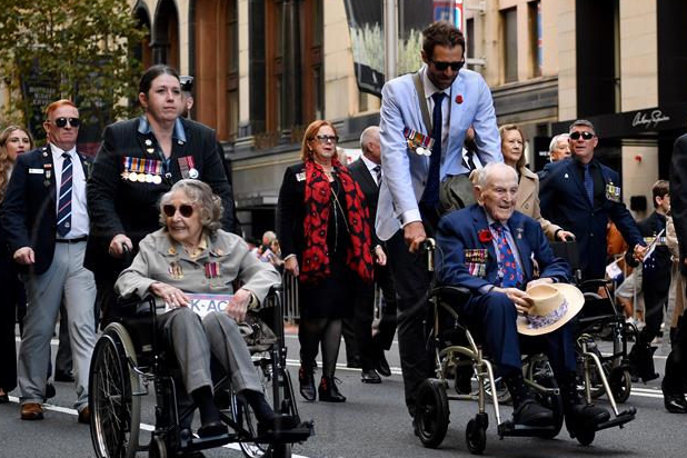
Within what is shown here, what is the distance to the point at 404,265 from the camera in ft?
30.0

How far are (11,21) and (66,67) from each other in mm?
1692

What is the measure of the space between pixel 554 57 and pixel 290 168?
22.9 metres

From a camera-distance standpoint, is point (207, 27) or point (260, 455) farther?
point (207, 27)

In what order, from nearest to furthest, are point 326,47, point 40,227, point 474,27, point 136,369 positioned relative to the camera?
point 136,369
point 40,227
point 474,27
point 326,47

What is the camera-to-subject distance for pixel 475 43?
37.5 meters

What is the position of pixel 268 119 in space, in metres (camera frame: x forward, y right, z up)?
(49.44, -2.21, 3.22)

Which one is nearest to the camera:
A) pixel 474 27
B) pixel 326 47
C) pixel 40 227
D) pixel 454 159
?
pixel 454 159

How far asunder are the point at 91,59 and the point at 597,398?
30.7m

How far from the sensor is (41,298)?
1088 centimetres

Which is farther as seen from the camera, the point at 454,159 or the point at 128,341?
the point at 454,159

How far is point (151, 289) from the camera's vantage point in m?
7.65

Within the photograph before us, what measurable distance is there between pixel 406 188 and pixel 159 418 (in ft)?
6.48

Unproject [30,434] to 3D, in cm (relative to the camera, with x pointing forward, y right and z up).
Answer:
(987, -183, -120)

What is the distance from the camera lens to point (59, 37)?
3942 centimetres

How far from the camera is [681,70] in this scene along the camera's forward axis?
3035 centimetres

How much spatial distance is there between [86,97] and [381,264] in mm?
27090

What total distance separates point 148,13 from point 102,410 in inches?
1865

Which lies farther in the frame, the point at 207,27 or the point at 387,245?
the point at 207,27

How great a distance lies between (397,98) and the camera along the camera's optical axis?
29.7 feet

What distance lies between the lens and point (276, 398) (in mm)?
7516

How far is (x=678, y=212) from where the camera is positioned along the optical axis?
10.4 meters

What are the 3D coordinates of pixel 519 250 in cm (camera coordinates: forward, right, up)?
(862, 91, -11)
